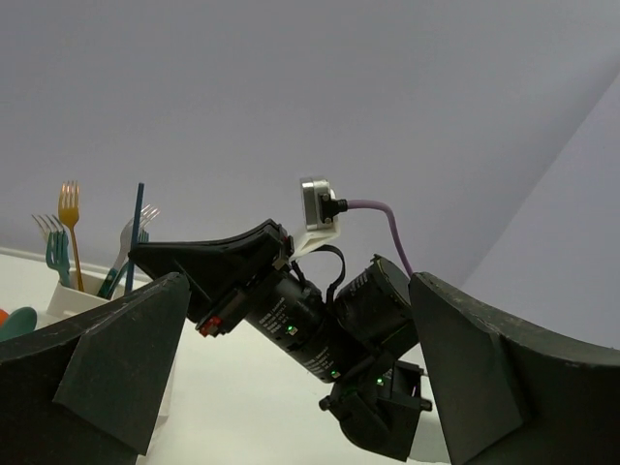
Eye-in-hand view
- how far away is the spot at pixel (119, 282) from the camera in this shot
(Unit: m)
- The depth is 0.508 meters.
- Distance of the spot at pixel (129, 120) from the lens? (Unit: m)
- It's 0.634 meters away.
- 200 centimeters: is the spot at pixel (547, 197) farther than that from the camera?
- No.
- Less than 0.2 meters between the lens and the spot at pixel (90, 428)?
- Yes.
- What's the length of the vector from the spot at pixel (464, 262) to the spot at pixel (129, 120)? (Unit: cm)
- Estimated: 88.0 centimeters.
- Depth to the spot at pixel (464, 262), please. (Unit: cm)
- Roughly 104.8 centimeters.
